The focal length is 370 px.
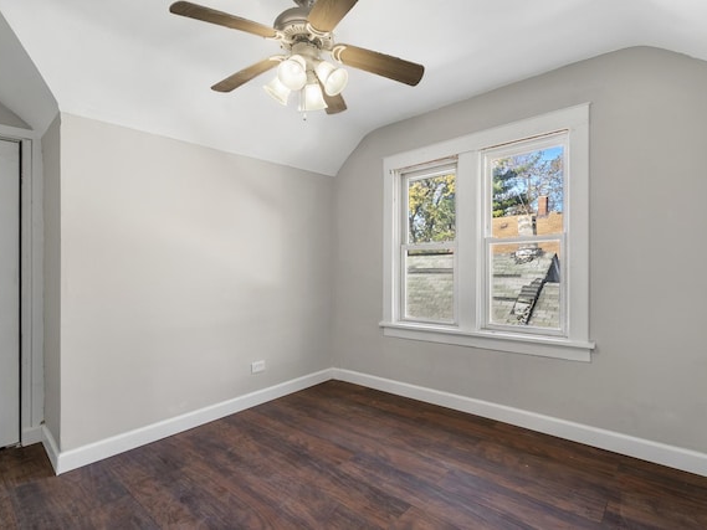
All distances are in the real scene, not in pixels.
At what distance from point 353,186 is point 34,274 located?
2.74m

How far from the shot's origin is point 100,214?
246cm

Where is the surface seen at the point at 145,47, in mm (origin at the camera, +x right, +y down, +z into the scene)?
(-1227, -1287, 2209)

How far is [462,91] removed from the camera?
291 centimetres

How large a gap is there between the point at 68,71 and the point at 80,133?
1.19ft

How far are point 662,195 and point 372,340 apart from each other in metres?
2.56

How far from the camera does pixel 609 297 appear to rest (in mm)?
2411

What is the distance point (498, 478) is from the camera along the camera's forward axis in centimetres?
214

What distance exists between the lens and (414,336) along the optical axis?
11.1ft

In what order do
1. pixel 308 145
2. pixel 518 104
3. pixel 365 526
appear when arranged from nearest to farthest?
pixel 365 526 < pixel 518 104 < pixel 308 145

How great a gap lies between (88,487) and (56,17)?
8.36ft

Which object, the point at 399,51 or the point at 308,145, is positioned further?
the point at 308,145

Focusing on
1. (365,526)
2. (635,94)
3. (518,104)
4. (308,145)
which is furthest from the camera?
(308,145)

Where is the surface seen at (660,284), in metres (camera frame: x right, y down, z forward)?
(1.88, 0.12, 2.24)

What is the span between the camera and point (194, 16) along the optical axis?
147 cm

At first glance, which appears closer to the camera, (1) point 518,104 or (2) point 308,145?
(1) point 518,104

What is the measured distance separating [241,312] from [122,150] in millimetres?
1505

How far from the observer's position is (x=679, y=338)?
2.18 metres

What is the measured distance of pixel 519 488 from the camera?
6.68ft

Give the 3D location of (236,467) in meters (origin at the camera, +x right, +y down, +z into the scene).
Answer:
(-0.72, 1.26, 2.31)

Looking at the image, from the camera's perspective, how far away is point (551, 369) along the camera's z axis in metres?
2.63

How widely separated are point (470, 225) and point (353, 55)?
178 centimetres
